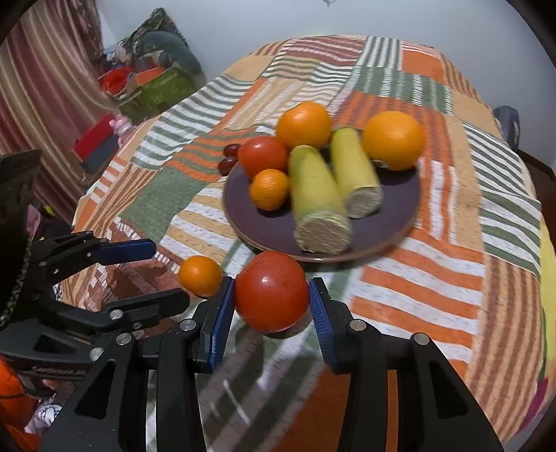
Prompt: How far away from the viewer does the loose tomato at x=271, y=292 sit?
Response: About 104 millimetres

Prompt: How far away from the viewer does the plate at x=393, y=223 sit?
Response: About 151 millimetres

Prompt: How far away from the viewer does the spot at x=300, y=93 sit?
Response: About 347 millimetres

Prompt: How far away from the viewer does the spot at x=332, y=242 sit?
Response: About 136 millimetres

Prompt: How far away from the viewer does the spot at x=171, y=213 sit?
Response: About 226 millimetres

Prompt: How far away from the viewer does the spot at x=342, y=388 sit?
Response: About 98 millimetres

